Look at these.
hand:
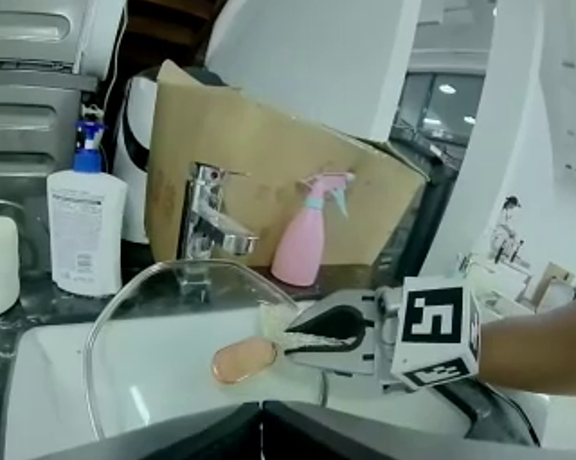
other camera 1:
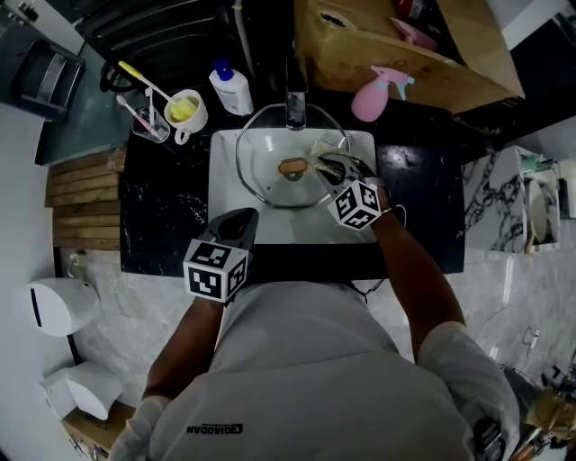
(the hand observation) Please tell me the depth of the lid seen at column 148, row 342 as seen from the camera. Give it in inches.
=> 10.9
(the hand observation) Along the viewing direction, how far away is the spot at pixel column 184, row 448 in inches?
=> 2.2
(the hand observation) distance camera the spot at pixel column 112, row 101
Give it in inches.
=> 50.2
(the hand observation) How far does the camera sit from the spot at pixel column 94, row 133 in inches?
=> 9.8
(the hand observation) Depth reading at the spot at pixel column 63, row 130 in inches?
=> 16.9
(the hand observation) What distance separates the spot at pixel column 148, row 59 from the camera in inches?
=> 73.1
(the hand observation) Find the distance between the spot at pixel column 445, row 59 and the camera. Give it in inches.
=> 176.2
